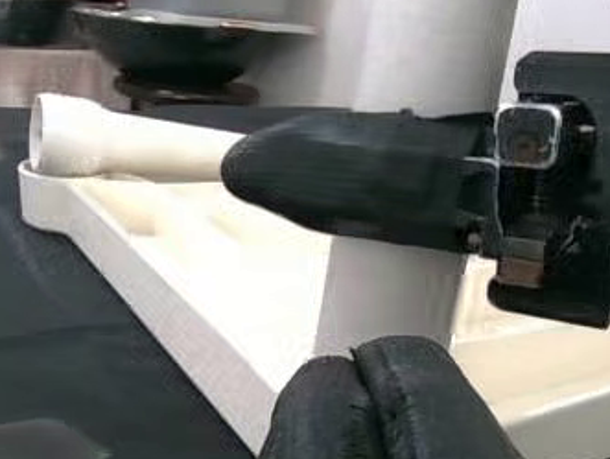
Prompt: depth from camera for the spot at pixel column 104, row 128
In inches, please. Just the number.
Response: 18.8

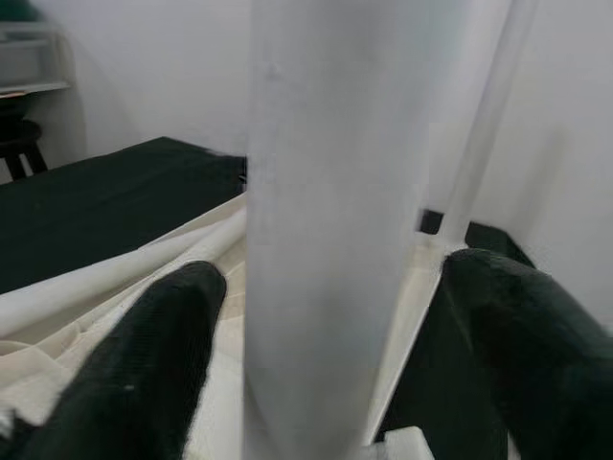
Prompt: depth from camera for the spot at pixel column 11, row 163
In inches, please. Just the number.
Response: 36.3

